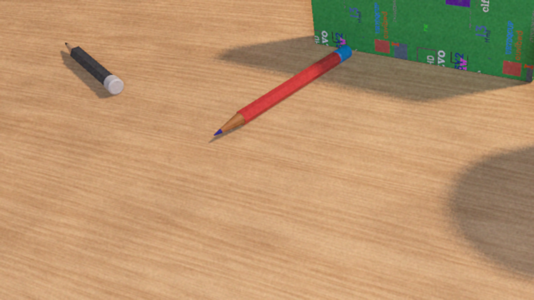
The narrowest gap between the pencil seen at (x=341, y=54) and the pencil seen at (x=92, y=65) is 9 centimeters.
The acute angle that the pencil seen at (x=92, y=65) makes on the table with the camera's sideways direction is 56 deg.
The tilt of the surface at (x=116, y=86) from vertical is 1 deg.
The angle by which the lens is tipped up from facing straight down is 56 deg.
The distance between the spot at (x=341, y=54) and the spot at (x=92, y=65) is 17 centimeters.
